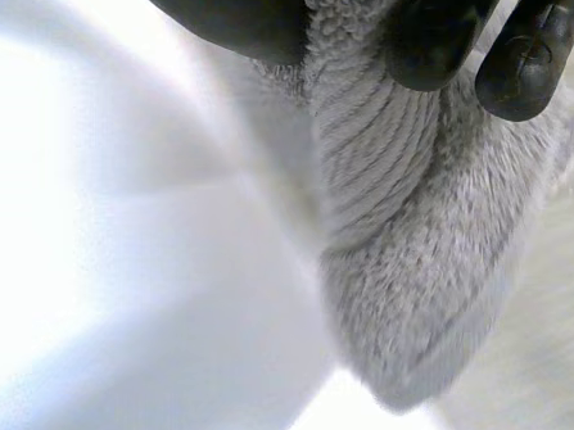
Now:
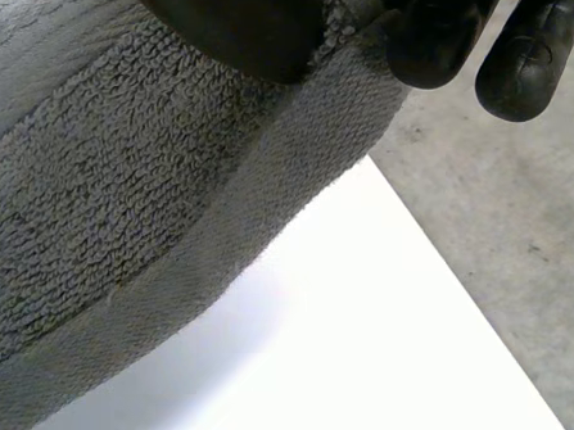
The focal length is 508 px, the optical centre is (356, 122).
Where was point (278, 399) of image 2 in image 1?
out of view
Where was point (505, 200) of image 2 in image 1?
[526, 391]
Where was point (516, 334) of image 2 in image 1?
out of view
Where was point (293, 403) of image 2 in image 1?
out of view
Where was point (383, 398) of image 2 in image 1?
out of view
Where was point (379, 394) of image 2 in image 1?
out of view
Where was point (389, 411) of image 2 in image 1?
out of view
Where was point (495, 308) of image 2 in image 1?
out of view
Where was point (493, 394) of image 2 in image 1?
out of view
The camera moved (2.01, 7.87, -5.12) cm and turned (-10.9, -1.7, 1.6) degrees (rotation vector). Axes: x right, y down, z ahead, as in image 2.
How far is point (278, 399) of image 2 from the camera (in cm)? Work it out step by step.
Match in image 1: out of view, so can't triangulate
Depth ~ 36.1 cm
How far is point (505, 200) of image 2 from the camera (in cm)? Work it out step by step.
Match in image 1: (526, 391)
Lens distortion: small
Corrected for the turn = (526, 391) rotated by (10.9, 1.7, -1.6) degrees = (535, 275)
Disparity in y = 275 - 200 = 75 px
Pixels from centre = 275 - 122 = 153 px
Depth = (focal length * move down - pixels from centre * move ahead) / disparity = (508 * 7.87 - 153 * (-5.12)) / 75 = (3997.96 - (-783.36)) / 75 = 4781.32 / 75 = 63.8 cm
